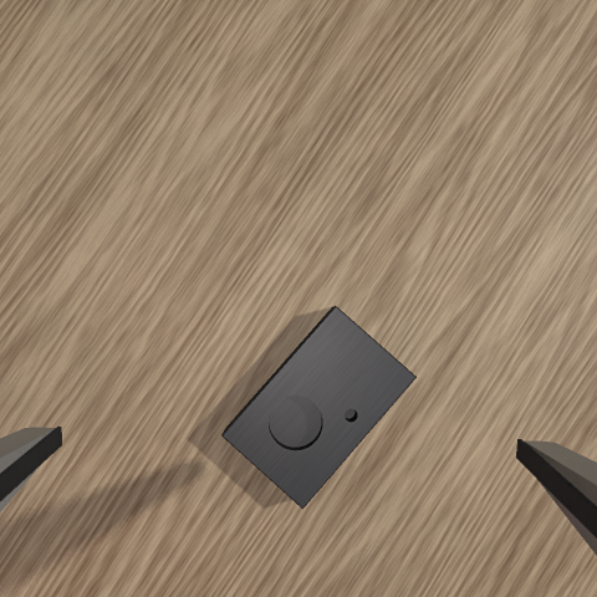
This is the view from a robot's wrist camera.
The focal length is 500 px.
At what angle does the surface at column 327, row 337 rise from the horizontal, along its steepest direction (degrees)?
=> 0°
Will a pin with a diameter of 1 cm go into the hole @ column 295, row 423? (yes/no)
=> yes
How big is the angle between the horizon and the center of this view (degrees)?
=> 86°
